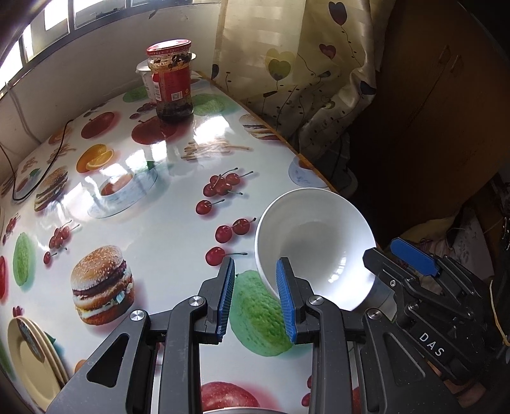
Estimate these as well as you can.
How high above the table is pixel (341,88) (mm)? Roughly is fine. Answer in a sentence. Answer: Measured up from the table, pixel (341,88) is at 29 mm.
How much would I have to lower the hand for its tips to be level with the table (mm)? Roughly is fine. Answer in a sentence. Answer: The tool tip's height over the table is 61 mm.
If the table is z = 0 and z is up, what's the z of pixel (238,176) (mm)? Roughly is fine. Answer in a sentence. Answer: Pixel (238,176) is 0 mm above the table.
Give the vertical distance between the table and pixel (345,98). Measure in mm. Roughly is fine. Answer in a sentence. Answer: Pixel (345,98) is 18 mm above the table.
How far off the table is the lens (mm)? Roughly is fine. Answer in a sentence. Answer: The camera is 191 mm above the table.
